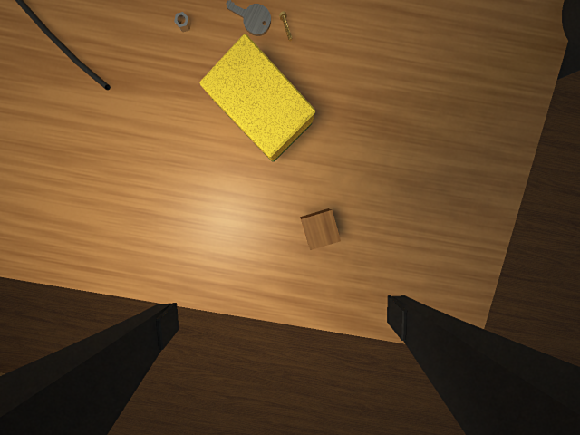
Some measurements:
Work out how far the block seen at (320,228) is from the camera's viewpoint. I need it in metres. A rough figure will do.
0.22 m.
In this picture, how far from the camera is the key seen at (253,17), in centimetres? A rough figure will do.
21 cm.
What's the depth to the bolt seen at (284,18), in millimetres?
210 mm.
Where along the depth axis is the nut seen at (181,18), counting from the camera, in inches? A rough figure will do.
8 in.
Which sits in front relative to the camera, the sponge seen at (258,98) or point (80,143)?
The sponge seen at (258,98).
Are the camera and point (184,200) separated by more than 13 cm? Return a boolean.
True
